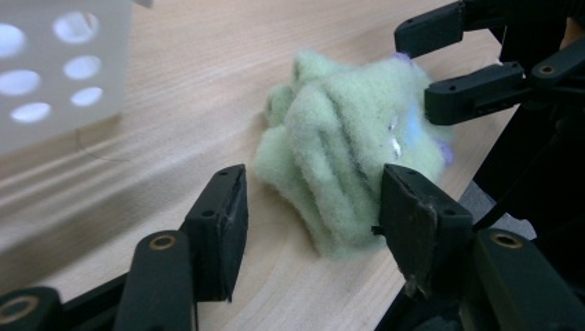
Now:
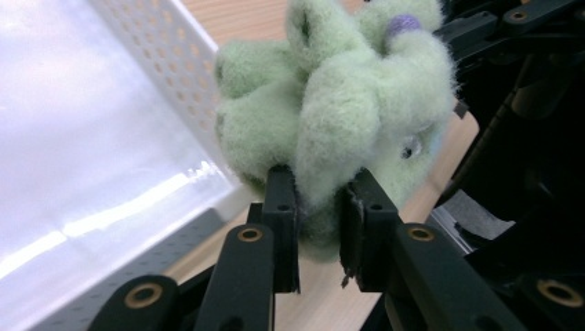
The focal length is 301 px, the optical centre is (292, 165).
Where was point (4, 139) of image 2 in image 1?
out of view
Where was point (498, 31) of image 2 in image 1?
moved
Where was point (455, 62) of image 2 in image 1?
moved
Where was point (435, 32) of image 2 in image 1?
moved
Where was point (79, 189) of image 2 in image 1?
out of view
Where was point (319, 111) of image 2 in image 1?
moved
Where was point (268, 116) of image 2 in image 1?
moved
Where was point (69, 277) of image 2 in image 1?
out of view
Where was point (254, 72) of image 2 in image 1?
moved
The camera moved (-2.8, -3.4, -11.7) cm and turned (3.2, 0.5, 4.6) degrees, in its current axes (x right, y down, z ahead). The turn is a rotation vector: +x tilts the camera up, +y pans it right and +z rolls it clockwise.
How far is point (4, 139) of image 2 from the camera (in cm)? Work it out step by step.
Same point in image 1: out of view, so can't triangulate
Depth by eye: about 18.5 cm
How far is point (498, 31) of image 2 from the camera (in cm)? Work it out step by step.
Same point in image 1: it moved, so can't triangulate
Depth by eye: about 12.3 cm
